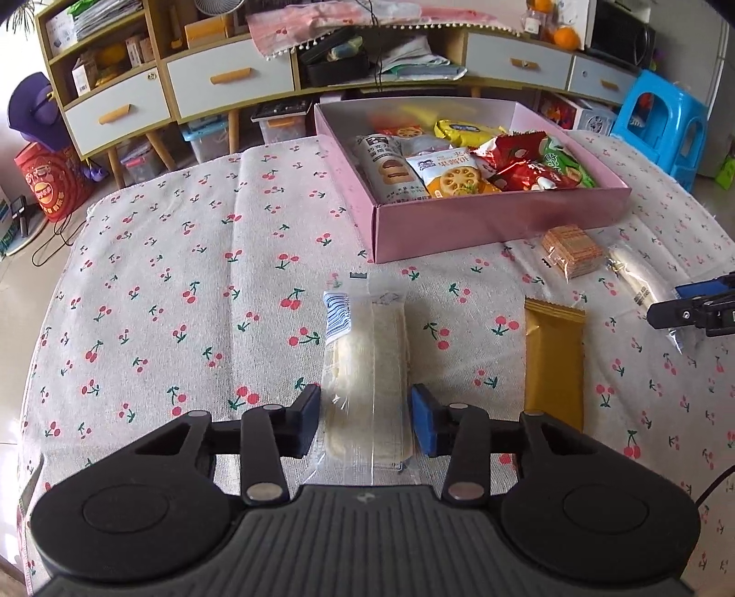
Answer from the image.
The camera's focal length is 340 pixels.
Prompt: between the gold bar seen at (554,358) and the tabletop seen at (161,299) which is further from camera
Reply in plain English.
Response: That would be the tabletop.

Prompt: At what distance from the camera does the wafer pack seen at (572,250) appear? Reply in plain English.
Response: Depth: 20.5 centimeters.

Prompt: what is distance of pixel (263,153) to the camera
Reply in plain English.
Response: Around 32.1 centimeters.

Prompt: What's the camera's distance to pixel (658,340)? Reply in plain English.
Response: The depth is 18.0 centimeters.

Prompt: Pixel (628,497) and pixel (542,82): which of them is farther from the lens? Reply in plain English.
Response: I think pixel (542,82).

Prompt: I want to know how far the tabletop seen at (161,299) is from pixel (658,340). Reply in plain English.
Response: The distance is about 35.9 centimeters.

Prompt: Distance from the wafer pack seen at (572,250) to the gold bar seen at (554,358)? Reply in plain English.
Response: Just about 9.1 centimeters.

